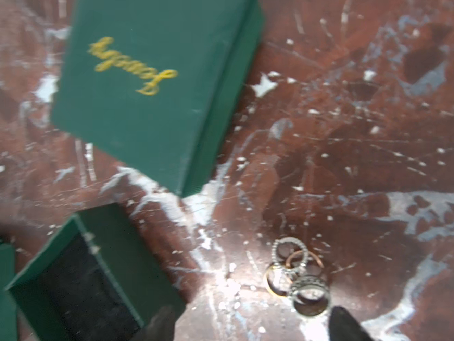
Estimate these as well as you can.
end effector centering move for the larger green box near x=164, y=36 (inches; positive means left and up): (1, 4)
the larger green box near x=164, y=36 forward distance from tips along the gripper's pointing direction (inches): 2
